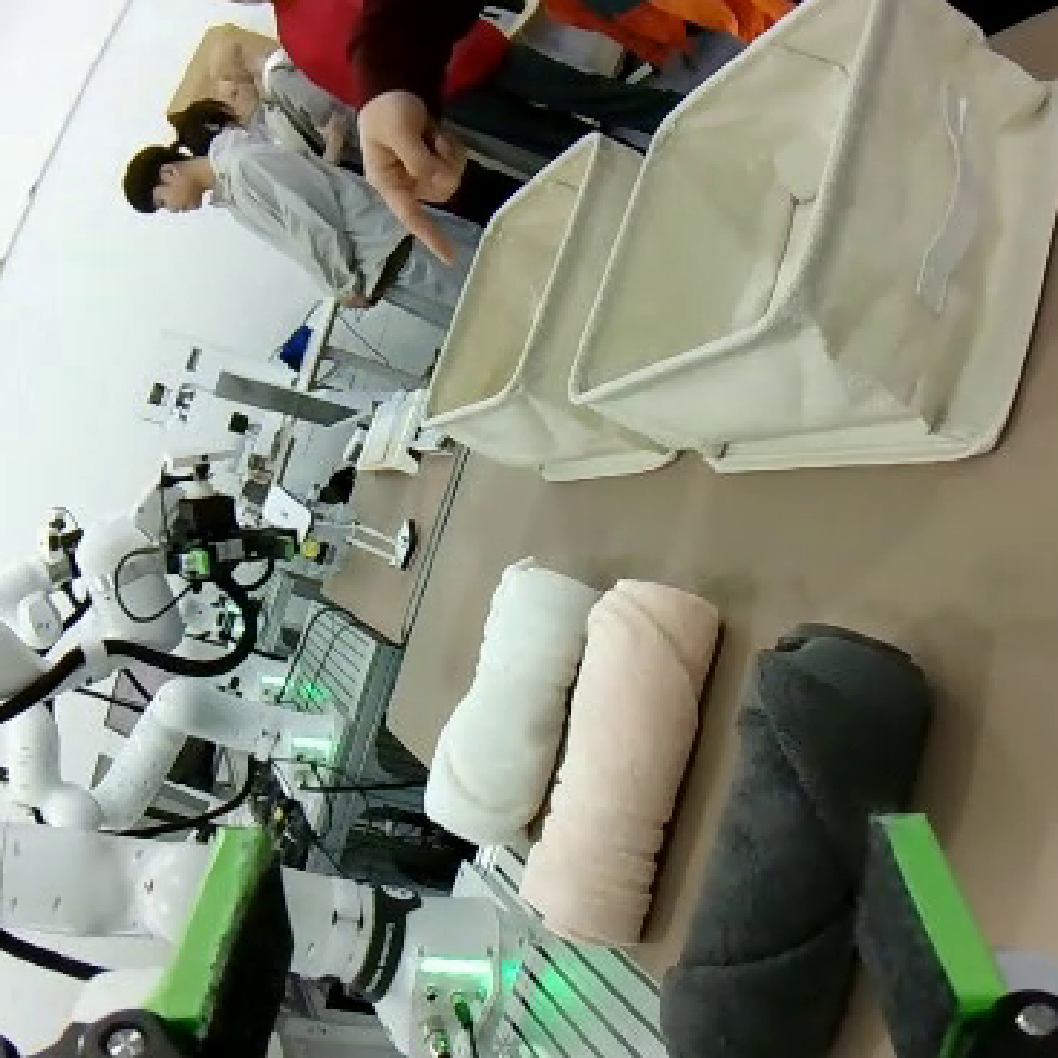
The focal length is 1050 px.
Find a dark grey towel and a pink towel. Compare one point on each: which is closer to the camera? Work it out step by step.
Dark grey towel: at (834, 716), depth: about 41.9 cm
Pink towel: at (589, 869), depth: about 58.7 cm
Depths: 41.9 < 58.7
Closer: dark grey towel
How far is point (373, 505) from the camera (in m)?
2.903
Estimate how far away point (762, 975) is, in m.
0.408
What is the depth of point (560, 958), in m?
0.972
